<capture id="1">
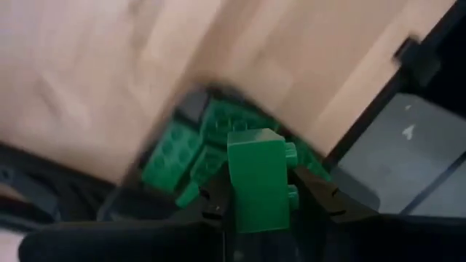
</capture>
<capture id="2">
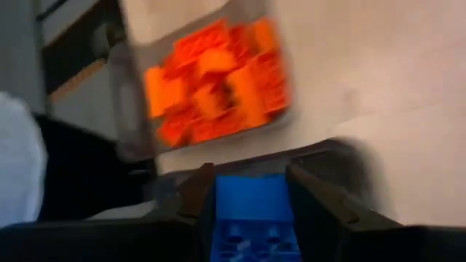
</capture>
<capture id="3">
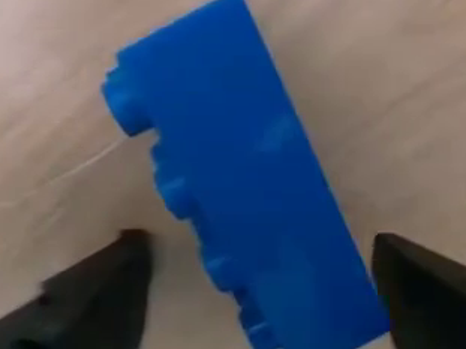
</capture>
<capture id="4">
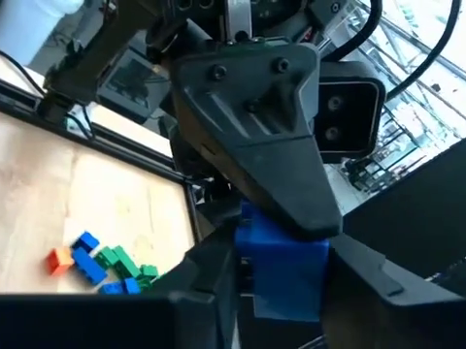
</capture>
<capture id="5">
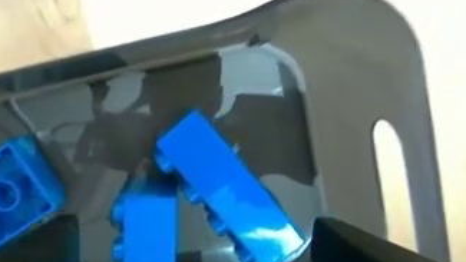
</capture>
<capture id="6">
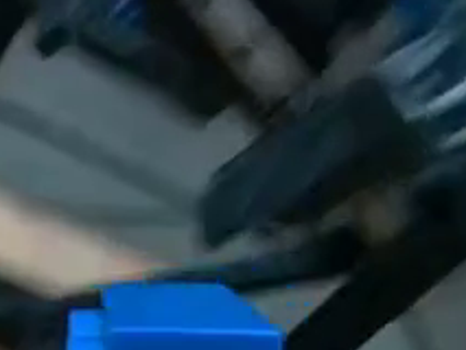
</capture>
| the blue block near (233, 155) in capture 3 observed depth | 7.4 cm. |
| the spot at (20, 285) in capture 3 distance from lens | 9.3 cm. |
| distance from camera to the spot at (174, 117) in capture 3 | 7.1 cm. |
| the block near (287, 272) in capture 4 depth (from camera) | 8.4 cm. |
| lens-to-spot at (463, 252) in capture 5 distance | 21.9 cm. |
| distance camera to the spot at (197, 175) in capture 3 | 7.3 cm. |
